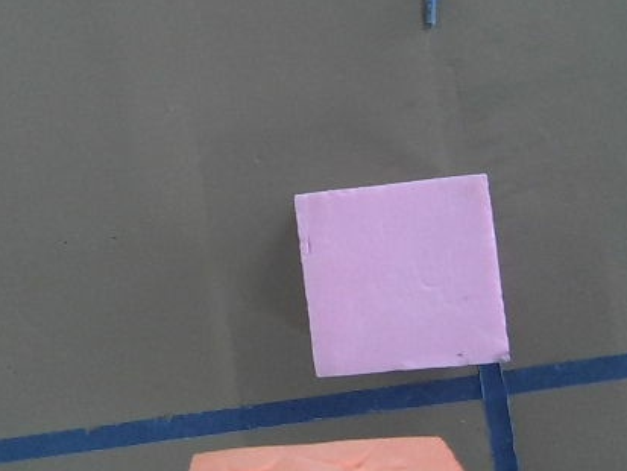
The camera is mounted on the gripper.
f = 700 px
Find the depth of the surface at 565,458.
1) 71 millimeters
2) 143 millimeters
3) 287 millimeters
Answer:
3)
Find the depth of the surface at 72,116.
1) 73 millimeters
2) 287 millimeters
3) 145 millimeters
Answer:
2)
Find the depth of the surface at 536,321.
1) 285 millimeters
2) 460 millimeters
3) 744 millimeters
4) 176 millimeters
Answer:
1)
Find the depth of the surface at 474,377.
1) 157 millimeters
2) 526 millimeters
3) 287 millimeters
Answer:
3)
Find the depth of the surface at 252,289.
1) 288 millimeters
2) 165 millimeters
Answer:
1)
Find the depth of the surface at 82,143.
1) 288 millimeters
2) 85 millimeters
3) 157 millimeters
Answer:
1)
